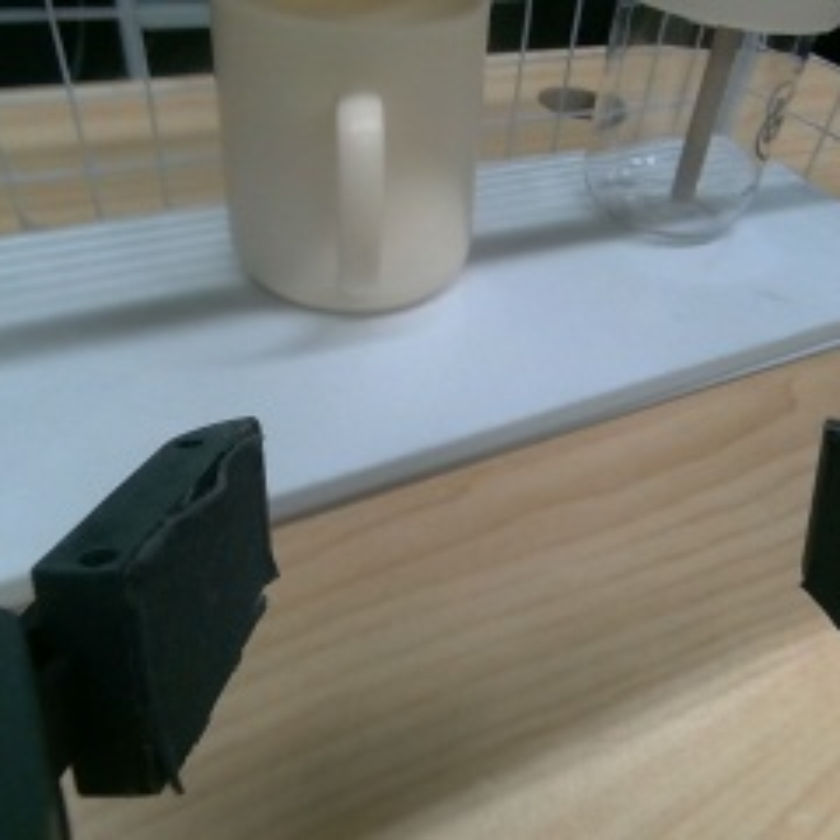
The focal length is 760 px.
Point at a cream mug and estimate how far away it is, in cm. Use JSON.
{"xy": [344, 75], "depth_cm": 19.9}
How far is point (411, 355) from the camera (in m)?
0.244
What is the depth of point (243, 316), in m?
0.250
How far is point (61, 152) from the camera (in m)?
0.345
